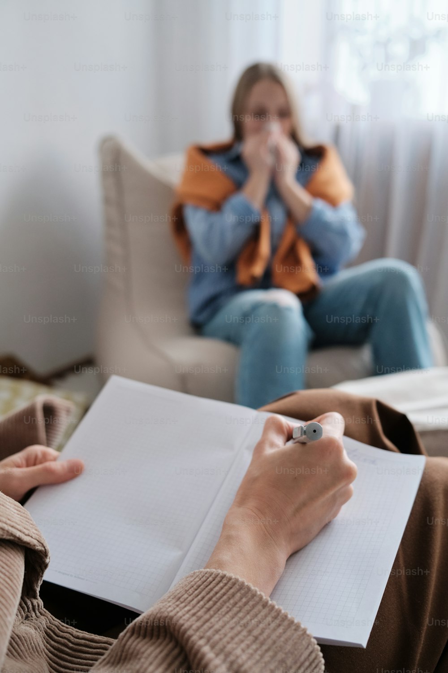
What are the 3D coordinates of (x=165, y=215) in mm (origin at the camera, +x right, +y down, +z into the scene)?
(-170, -349, 1713)

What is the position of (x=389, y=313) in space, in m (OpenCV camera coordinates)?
(0.40, -0.05, 1.41)

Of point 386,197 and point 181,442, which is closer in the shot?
point 181,442

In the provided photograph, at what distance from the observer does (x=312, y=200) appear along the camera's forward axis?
160 centimetres

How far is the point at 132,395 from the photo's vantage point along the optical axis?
72cm

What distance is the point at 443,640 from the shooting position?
1.70ft

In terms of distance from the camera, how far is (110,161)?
1643 millimetres

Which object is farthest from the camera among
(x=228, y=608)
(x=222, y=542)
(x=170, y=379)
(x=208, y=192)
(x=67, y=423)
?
(x=208, y=192)

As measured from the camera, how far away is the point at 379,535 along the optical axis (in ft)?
1.81

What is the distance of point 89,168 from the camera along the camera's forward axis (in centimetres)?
190

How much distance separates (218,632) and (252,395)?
0.87 m

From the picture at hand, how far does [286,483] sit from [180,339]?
958 millimetres

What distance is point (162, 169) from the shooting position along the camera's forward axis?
1796 mm

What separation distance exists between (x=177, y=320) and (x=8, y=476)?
40.0 inches

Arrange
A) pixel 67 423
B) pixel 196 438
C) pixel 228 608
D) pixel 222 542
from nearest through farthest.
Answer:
pixel 228 608, pixel 222 542, pixel 196 438, pixel 67 423

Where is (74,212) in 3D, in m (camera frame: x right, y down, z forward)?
(-0.47, -0.39, 1.88)

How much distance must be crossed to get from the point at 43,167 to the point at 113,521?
4.57 feet

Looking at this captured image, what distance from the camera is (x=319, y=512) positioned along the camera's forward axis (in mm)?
557

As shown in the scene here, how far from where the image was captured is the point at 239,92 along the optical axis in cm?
167

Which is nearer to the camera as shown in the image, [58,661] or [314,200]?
[58,661]

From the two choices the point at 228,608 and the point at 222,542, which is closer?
the point at 228,608

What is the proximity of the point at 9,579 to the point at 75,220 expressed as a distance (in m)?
1.59

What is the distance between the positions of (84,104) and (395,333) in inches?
46.2
